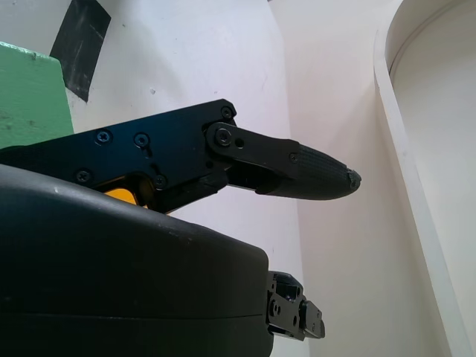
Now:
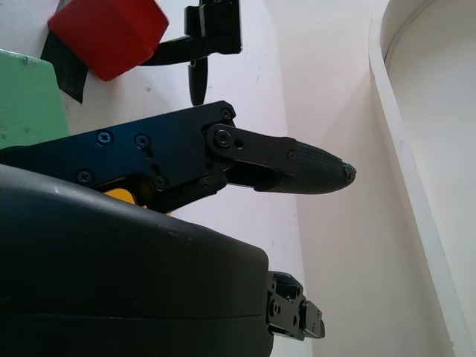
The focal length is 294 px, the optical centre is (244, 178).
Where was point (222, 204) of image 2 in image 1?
[223, 208]
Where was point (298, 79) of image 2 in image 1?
[303, 88]
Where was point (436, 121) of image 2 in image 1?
[440, 134]
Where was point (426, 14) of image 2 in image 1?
[432, 28]
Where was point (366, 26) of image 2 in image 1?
[372, 38]
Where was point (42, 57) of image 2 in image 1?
[50, 54]
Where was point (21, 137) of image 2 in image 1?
[26, 130]
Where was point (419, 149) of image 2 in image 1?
[423, 161]
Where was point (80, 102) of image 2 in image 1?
[86, 101]
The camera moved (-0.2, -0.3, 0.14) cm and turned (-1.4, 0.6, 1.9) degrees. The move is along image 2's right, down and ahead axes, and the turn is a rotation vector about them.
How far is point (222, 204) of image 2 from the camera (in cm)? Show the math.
Match in image 1: (223, 208)
Lens distortion: small
Without the rotation = (223, 208) rotated by (1.4, -0.6, -1.9) degrees = (221, 202)
Shift in y = 202 - 204 = -2 px, too small to triangulate
Depth by eye ≈ 35.0 cm
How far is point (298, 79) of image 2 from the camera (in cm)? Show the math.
Match in image 1: (303, 88)
Lens distortion: small
Without the rotation = (303, 88) rotated by (1.4, -0.6, -1.9) degrees = (297, 78)
Shift in x = 297 - 298 = -1 px, too small to triangulate
Depth by eye ≈ 107.9 cm
